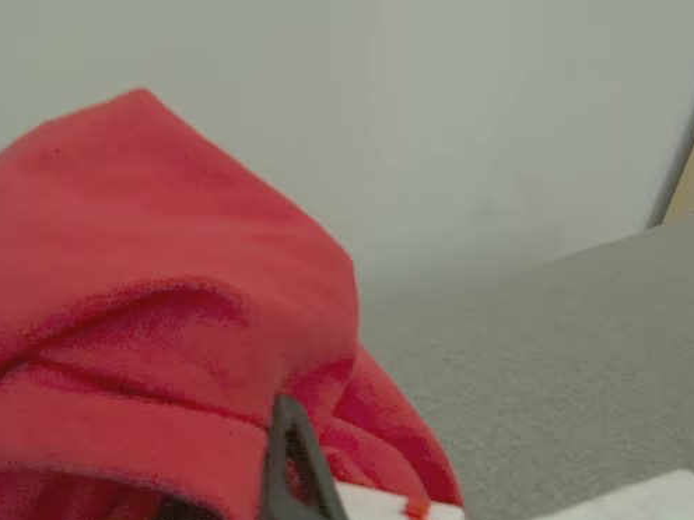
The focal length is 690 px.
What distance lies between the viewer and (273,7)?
0.535 meters

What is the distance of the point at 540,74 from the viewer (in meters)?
0.794

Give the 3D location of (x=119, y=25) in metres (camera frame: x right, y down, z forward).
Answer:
(-0.150, -0.153, 0.458)

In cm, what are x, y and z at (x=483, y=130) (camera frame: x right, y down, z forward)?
(13.8, -13.3, 76.7)

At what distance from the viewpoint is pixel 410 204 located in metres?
0.738

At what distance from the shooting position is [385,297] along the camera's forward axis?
30.40 inches

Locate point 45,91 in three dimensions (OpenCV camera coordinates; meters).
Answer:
(-0.194, -0.109, 0.438)

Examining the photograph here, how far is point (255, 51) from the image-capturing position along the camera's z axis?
21.13 inches

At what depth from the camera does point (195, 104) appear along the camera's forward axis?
518 mm

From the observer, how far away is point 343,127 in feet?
2.071

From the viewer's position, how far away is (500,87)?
75.7 centimetres

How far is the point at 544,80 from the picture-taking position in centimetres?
80.4
